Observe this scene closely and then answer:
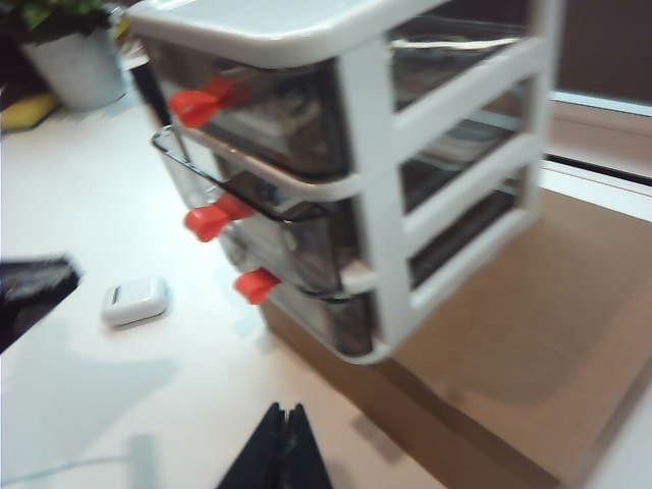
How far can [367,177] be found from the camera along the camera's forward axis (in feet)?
0.540

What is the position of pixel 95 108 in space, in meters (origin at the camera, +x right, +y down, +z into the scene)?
(-0.413, -0.234, 0.812)

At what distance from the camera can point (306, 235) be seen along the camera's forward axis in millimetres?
188

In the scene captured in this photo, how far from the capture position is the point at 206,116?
18.4 cm

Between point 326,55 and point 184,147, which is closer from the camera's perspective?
point 326,55

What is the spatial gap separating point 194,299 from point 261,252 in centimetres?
20.9

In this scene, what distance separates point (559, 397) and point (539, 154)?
126 millimetres

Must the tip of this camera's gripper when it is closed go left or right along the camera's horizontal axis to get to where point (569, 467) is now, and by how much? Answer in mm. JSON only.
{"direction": "right", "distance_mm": 99}

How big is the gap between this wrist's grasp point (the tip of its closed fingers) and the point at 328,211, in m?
0.094

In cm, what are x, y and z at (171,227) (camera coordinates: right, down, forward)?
(-17.6, -1.7, 51.0)

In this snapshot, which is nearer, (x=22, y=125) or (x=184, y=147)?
(x=184, y=147)

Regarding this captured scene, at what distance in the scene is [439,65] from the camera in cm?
19.6

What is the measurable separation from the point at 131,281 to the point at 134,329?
0.149ft

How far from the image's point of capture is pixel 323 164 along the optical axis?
0.538ft

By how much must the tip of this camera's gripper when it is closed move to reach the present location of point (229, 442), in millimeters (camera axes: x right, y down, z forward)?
(-58, 95, 211)

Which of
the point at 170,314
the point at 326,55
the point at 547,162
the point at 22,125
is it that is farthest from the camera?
the point at 22,125

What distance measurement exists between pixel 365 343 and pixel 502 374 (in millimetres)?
63

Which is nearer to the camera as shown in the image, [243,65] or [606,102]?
[243,65]

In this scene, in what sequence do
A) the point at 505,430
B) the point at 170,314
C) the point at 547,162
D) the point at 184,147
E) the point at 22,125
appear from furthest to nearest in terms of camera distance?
the point at 22,125 → the point at 547,162 → the point at 170,314 → the point at 184,147 → the point at 505,430

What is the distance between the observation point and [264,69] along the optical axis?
152 mm

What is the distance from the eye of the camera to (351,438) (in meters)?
0.295

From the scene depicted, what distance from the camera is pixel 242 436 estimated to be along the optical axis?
309 millimetres

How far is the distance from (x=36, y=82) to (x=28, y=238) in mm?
460

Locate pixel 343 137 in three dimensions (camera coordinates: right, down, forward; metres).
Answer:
(0.004, -0.036, 0.156)

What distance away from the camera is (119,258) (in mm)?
482

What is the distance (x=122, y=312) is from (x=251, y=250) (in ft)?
0.673

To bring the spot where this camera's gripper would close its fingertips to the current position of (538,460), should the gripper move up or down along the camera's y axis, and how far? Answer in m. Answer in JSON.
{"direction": "down", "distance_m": 0.048}
